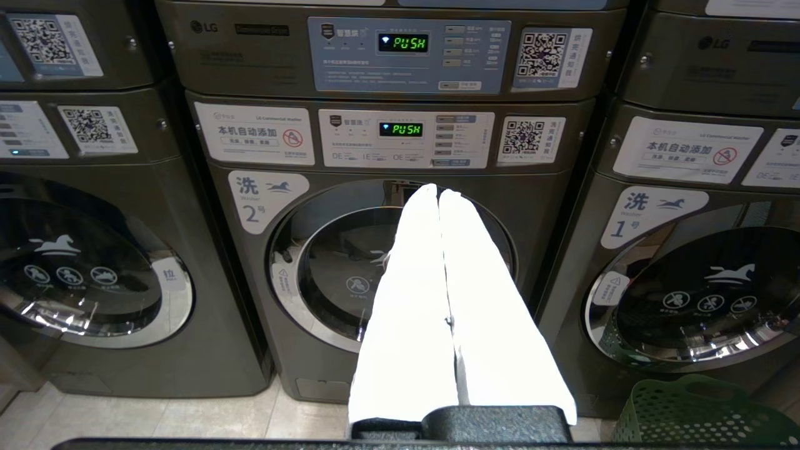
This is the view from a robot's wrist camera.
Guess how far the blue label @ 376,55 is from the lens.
The blue label @ 376,55 sits about 591 mm away.

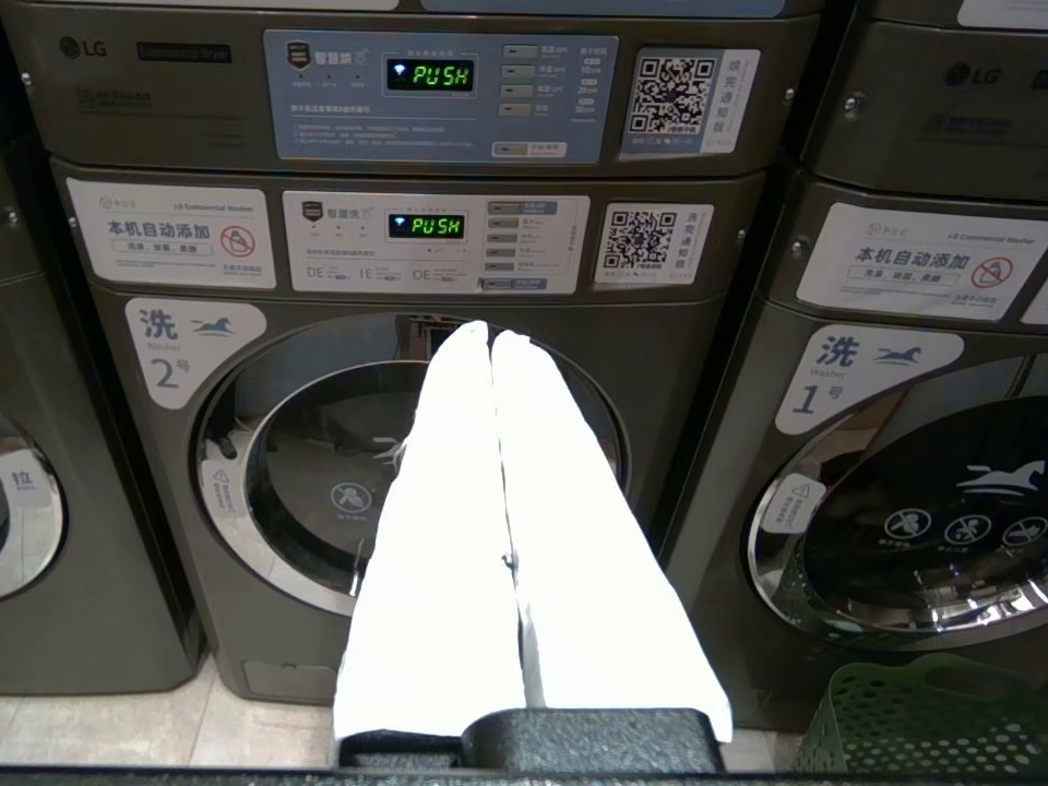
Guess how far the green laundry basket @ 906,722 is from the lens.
The green laundry basket @ 906,722 sits about 1048 mm away.

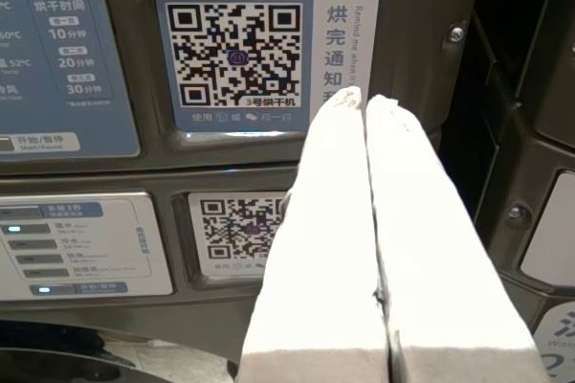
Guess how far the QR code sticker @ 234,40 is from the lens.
The QR code sticker @ 234,40 sits about 294 mm away.

